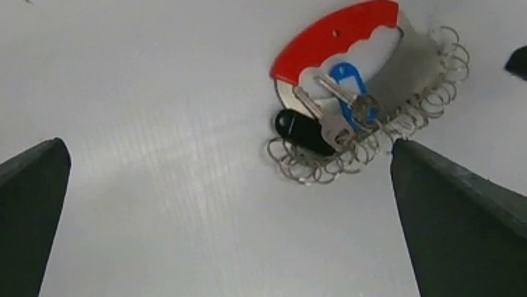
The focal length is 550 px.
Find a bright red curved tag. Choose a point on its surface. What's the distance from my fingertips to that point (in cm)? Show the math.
Where the fingertips would meet: pixel (227, 150), depth: about 14.9 cm
Bright red curved tag: pixel (350, 25), depth: about 39.2 cm
Ahead = object depth - fingertip depth = 39.2 - 14.9 = 24.3 cm
Right of the fingertips: about 8.5 cm
Down from the fingertips: about -6.1 cm
Distance = sqrt(ahead^2 + right^2 + down^2) = sqrt(24.3^2 + 8.5^2 + (-6.1)^2) = 26.5 cm
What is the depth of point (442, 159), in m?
0.124
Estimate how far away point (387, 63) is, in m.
0.399
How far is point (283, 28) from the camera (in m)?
0.377
